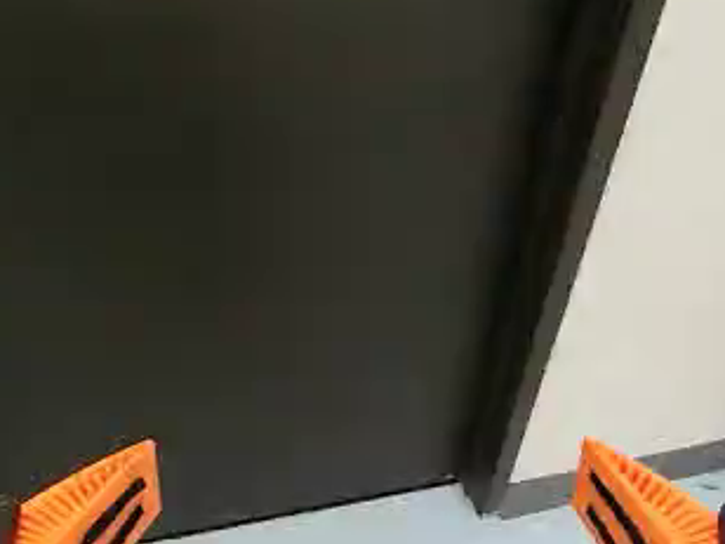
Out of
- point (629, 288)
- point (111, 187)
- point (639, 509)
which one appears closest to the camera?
point (639, 509)

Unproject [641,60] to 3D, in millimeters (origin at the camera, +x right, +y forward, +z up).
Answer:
(275, 585, 208)

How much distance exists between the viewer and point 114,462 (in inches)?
6.10

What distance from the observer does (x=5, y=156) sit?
583 mm

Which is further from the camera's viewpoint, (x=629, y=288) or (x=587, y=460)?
(x=629, y=288)

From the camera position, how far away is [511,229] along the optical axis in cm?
77.7

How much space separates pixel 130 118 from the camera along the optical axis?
1.938 feet

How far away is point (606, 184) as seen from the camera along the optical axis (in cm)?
66.0

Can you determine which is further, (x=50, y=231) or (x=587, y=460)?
(x=50, y=231)

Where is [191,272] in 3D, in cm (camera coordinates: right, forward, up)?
(-21.6, 70.3, -0.2)

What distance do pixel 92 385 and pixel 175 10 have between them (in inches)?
19.56

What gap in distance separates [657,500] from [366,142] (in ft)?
1.840

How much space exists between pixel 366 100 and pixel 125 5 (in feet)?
0.807

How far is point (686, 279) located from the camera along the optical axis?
841 mm

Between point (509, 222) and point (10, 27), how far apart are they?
1.942ft

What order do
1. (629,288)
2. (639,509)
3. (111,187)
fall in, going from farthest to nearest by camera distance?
1. (629,288)
2. (111,187)
3. (639,509)

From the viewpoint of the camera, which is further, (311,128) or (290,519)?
(290,519)

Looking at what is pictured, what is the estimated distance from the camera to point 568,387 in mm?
914

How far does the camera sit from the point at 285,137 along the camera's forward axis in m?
0.633

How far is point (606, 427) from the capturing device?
0.992 meters

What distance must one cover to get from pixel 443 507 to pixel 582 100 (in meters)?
0.754

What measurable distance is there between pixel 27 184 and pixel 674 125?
73.6 cm

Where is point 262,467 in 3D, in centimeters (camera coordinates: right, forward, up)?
(-17.4, 93.3, -33.6)
